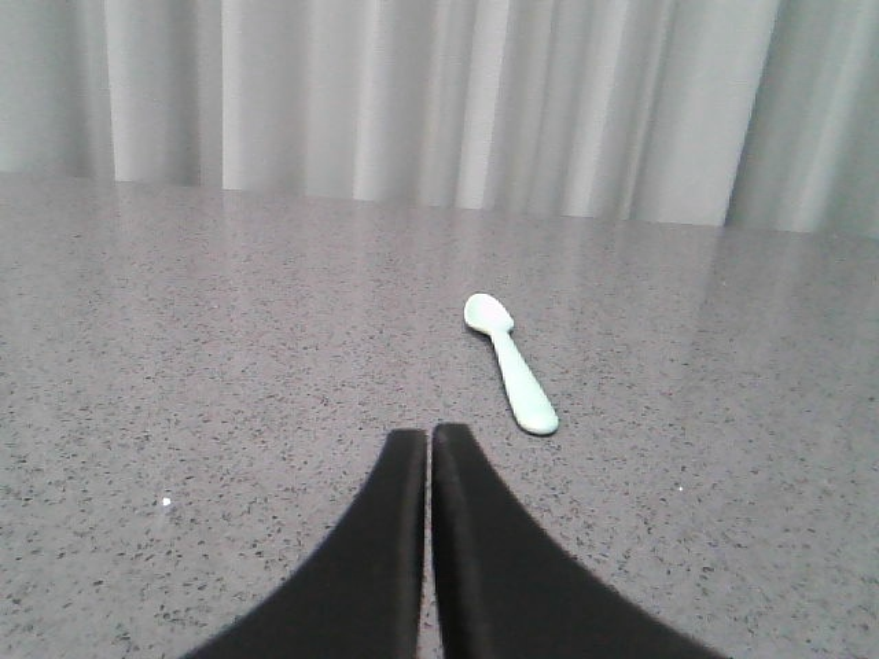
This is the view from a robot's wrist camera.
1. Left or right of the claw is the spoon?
Right
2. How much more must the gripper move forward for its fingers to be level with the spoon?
Around 0.320 m
